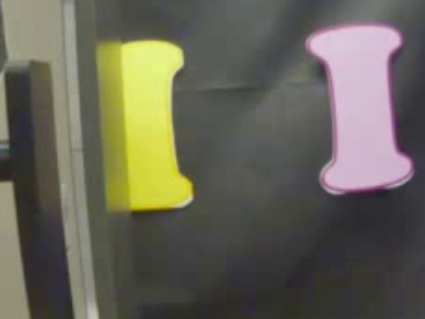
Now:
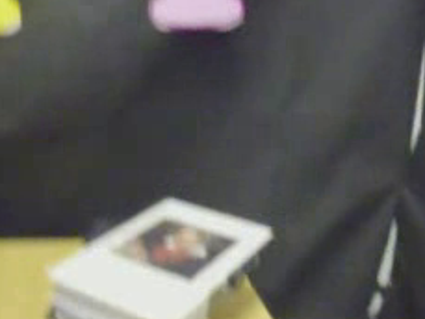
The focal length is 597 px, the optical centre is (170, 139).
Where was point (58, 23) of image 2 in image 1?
[230, 194]
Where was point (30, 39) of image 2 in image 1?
[204, 212]
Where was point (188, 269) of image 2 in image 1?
out of view
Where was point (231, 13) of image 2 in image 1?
[401, 172]
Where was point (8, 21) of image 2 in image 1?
[181, 194]
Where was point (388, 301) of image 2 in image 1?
out of view
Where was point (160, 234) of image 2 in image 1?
out of view
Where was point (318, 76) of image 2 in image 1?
out of view
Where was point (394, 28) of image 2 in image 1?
out of view
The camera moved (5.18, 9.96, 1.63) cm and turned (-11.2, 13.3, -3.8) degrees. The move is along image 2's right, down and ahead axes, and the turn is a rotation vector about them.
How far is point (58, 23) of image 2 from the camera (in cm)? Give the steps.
In image 1: (230, 194)
Lens distortion: too large to triangulate
Depth by eye: about 82.3 cm
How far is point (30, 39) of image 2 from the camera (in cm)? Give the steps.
In image 1: (204, 212)
Lens distortion: too large to triangulate
Depth by eye: about 82.7 cm
